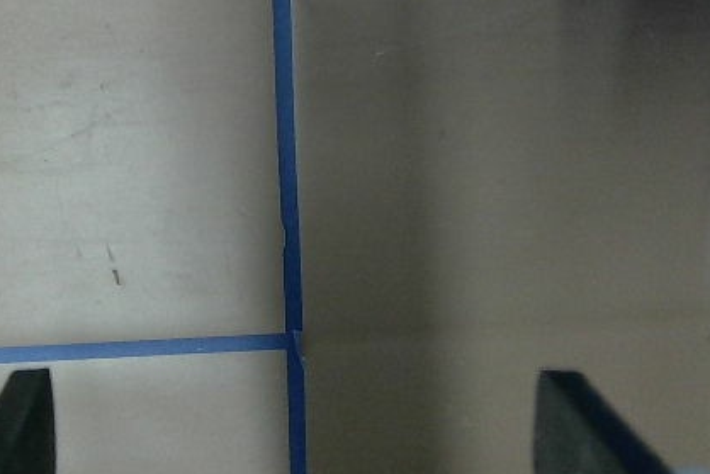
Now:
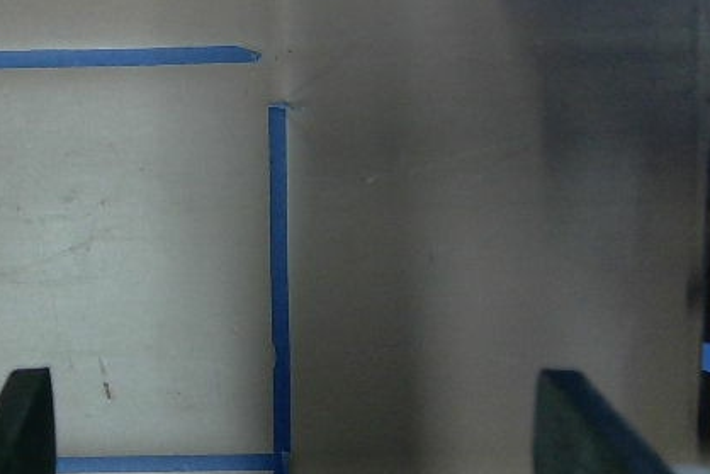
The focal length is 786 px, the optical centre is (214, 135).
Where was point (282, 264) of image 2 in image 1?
[290, 143]
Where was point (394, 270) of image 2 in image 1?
[406, 146]
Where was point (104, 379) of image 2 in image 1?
[112, 266]
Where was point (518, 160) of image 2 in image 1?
[534, 27]
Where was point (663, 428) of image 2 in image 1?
[679, 296]
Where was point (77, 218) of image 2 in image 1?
[76, 104]
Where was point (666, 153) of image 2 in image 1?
[690, 14]
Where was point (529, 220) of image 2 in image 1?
[545, 89]
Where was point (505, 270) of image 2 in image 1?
[519, 142]
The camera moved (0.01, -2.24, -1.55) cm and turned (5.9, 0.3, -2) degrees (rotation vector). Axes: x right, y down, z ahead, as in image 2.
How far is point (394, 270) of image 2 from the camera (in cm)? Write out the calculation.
In image 1: (406, 146)
Lens distortion: small
Without the rotation = (406, 146) rotated by (-5.9, -0.3, 2) degrees = (401, 234)
Disparity in y = 234 - 270 = -36 px
Pixels from centre = 234 - 135 = 99 px
Depth = (focal length * move down - pixels from centre * move ahead) / disparity = (786 * (-2.24) - 99 * (-1.55)) / (-36) = (-1760.64 - (-153.45)) / (-36) = -1607.19 / (-36) = 44.6 cm
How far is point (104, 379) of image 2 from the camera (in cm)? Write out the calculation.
In image 1: (112, 266)
Lens distortion: small
Without the rotation = (112, 266) rotated by (-5.9, -0.3, 2) degrees = (99, 347)
Disparity in y = 347 - 379 = -32 px
Pixels from centre = 347 - 135 = 212 px
Depth = (focal length * move down - pixels from centre * move ahead) / disparity = (786 * (-2.24) - 212 * (-1.55)) / (-32) = (-1760.64 - (-328.6)) / (-32) = -1432.04 / (-32) = 44.8 cm
